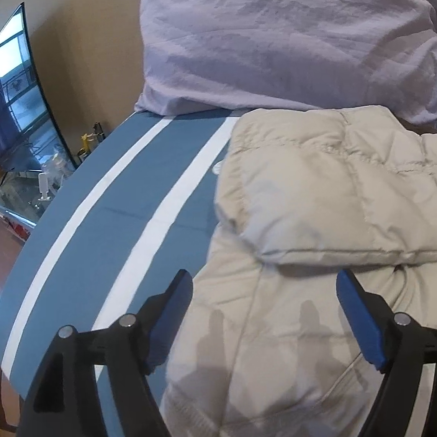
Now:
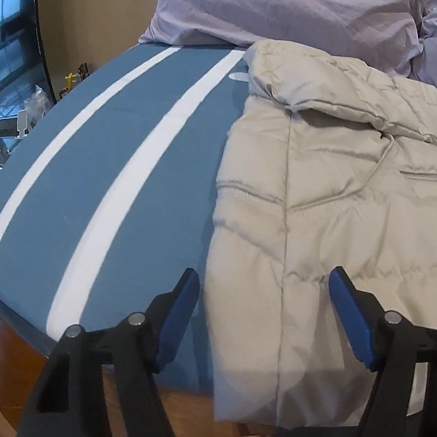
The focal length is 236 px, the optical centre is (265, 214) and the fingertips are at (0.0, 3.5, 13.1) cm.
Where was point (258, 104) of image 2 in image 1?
[224, 243]
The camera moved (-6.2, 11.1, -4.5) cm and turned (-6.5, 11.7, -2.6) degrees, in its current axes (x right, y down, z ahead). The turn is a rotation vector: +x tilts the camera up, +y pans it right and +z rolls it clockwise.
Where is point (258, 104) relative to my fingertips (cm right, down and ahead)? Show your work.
Same point in image 1: (224, 243)
Lens distortion: too large to triangulate
Depth by eye ≈ 21.6 cm
Right of the camera ≈ -0.6 cm
Down from the camera ≈ -10.9 cm
From the fingertips = (right, down, depth) - fingertips = (-0.6, -10.9, 21.6) - (0.0, 3.5, 13.1) = (-0.6, -14.4, 8.5) cm
If I closed now, would that point be between the fingertips? no
